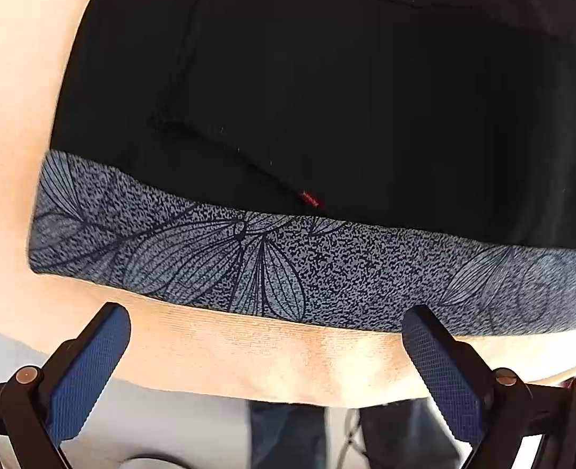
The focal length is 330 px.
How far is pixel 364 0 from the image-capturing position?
0.631 feet

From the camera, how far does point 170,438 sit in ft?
2.122

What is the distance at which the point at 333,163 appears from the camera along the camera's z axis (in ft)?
0.623

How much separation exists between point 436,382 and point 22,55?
33.1 cm

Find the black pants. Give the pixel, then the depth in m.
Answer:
[367,76], 0.191 m

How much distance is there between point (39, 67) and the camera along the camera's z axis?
172 millimetres

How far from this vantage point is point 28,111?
0.172 meters

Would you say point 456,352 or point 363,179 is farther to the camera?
point 363,179

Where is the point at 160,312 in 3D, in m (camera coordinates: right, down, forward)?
(-0.077, 0.049, 0.186)

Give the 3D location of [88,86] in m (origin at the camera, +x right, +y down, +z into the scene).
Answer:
(-0.134, -0.099, 0.174)

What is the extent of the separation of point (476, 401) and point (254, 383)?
159 mm

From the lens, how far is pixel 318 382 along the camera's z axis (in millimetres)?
198

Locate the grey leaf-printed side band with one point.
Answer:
(261, 267)

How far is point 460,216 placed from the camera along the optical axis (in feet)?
0.614

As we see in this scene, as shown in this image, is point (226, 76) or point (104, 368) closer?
point (104, 368)

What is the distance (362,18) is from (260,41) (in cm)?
7.7

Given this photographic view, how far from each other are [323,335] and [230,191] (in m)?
0.102

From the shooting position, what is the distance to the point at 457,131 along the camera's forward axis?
19.2 centimetres
